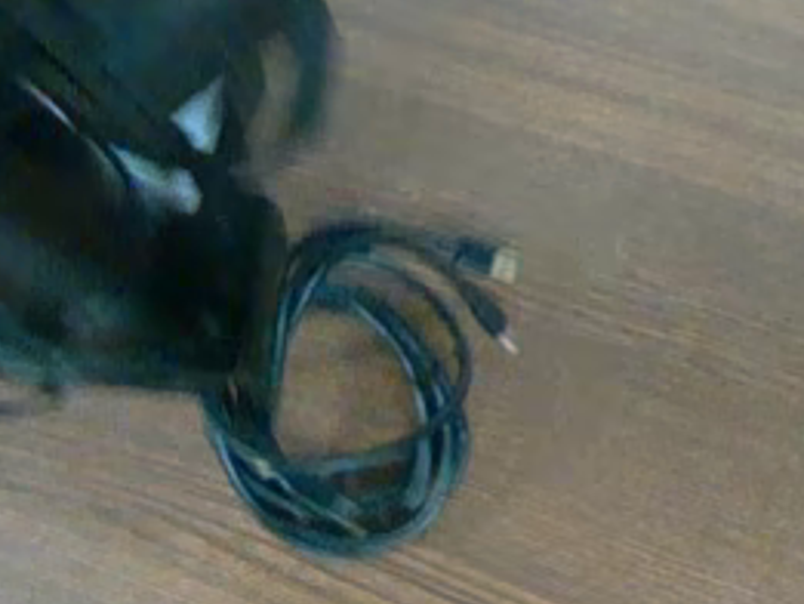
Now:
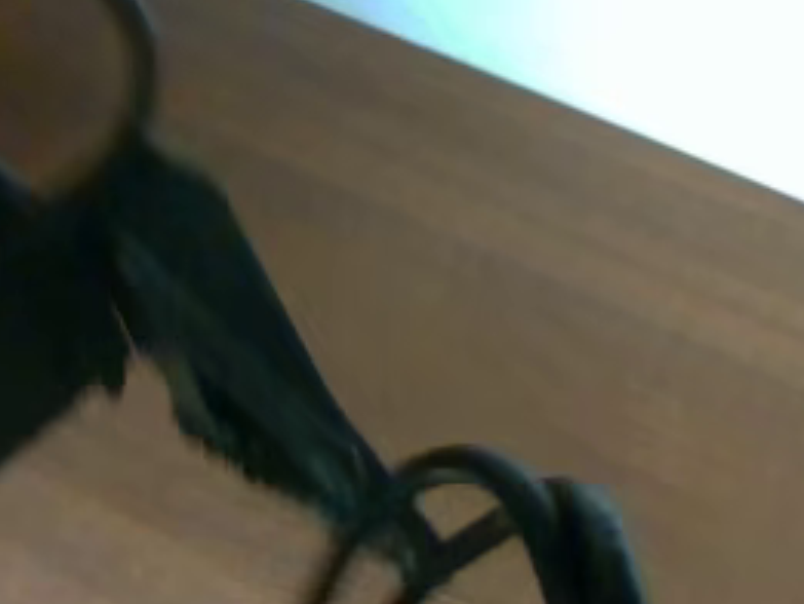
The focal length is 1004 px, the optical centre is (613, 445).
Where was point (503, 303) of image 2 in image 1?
hidden
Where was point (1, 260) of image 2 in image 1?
moved
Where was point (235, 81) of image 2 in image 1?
out of view
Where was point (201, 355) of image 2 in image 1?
moved
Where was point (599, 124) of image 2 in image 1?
out of view
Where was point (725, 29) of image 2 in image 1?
out of view
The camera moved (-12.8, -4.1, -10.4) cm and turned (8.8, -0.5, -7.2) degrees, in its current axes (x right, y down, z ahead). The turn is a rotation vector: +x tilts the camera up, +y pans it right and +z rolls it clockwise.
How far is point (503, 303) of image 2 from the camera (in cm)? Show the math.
In image 1: hidden, so can't triangulate
Depth by eye: about 68.7 cm
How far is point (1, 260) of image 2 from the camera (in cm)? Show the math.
In image 1: it moved, so can't triangulate
Depth by eye: about 14.9 cm
